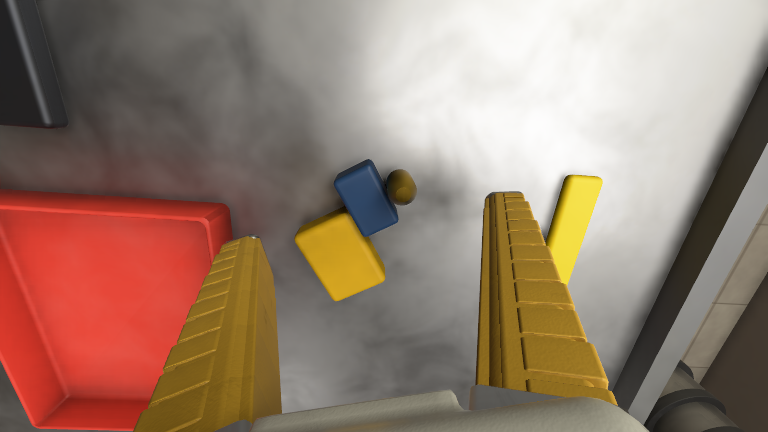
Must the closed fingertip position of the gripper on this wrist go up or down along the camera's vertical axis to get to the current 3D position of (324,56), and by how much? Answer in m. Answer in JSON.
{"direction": "up", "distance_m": 0.100}

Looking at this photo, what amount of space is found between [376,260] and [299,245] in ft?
0.162

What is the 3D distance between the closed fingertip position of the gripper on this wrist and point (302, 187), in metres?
0.061

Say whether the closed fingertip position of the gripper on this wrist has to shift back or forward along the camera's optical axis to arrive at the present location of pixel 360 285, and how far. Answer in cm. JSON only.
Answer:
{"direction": "forward", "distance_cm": 2.9}

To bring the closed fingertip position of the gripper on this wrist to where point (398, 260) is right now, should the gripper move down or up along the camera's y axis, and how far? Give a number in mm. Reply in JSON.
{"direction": "down", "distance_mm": 20}

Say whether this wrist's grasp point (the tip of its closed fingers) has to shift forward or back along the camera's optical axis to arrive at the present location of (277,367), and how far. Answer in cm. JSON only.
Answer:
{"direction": "back", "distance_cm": 6.4}

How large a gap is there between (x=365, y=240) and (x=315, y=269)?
0.122ft

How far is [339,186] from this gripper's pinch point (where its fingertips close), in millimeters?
35

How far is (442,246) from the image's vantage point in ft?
0.690

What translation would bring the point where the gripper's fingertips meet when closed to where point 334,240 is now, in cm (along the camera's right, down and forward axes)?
(-2.5, 0.4, 1.7)

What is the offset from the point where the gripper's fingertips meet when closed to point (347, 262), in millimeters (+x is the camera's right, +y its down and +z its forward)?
(-18, 18, 22)

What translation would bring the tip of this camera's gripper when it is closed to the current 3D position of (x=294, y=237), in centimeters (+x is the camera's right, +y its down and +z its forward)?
(-5.1, 0.2, 1.9)

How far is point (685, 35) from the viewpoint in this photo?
0.550 ft

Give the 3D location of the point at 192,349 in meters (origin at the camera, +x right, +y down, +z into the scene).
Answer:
(-0.053, 0.037, 0.082)

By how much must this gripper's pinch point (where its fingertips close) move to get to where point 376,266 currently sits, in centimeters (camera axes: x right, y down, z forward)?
(0.0, 2.1, 2.5)

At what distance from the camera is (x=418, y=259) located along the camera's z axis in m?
0.214

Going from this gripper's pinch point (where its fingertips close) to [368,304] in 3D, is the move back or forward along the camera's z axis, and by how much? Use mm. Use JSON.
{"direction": "forward", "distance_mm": 58}

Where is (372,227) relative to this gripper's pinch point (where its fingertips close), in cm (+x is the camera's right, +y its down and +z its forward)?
(-0.2, -0.4, 1.2)

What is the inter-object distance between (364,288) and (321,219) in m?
0.053

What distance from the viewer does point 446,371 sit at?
0.253 m
